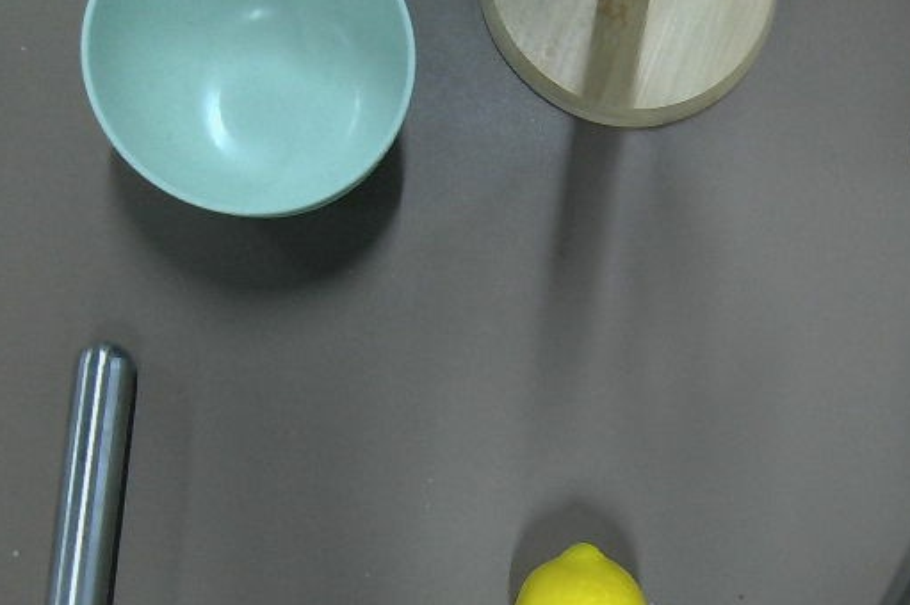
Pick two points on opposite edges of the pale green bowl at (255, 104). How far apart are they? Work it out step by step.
True size: about 12.6 cm
Edges: (91, 104), (406, 104)
Apparent size = 406 - 91 = 315 px
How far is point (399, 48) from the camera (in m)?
0.352
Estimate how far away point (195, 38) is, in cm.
37.4
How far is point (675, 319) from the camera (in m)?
0.411
